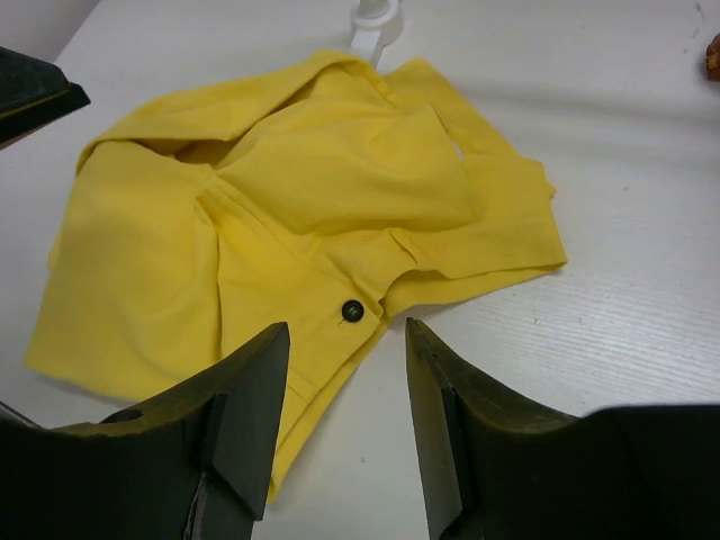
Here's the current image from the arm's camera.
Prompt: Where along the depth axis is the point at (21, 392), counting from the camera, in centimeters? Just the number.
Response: 44

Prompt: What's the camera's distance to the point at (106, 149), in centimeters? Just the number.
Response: 44

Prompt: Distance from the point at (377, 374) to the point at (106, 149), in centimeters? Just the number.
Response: 34

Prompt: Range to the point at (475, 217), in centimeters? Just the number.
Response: 36

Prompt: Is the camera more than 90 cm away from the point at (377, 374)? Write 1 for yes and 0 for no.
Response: 0

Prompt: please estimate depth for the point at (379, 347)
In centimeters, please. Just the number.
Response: 36

